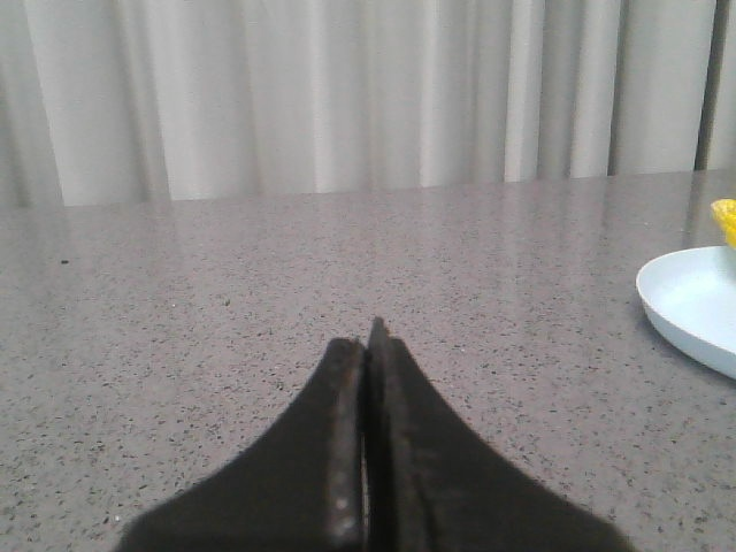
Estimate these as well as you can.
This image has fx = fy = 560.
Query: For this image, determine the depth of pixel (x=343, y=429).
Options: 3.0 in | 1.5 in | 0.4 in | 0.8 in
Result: 3.0 in
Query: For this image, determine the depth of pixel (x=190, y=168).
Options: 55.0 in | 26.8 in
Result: 26.8 in
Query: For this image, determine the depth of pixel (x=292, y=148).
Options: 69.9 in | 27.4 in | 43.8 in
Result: 27.4 in
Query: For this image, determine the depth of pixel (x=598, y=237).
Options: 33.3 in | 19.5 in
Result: 19.5 in
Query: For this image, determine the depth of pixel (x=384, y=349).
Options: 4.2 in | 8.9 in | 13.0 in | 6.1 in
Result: 4.2 in
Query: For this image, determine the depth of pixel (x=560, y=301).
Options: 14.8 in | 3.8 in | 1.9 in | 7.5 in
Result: 14.8 in
